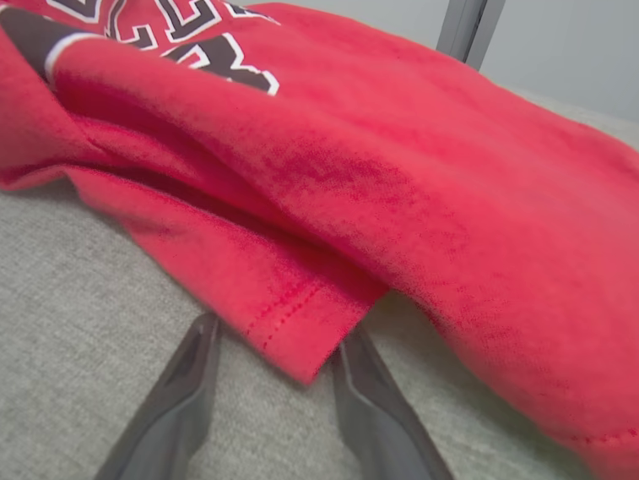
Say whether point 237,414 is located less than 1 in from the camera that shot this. No.
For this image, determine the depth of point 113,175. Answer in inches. 4.7
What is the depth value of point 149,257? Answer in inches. 4.4
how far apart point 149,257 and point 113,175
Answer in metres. 0.029
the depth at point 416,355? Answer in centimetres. 9.6
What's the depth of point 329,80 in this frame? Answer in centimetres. 15.8
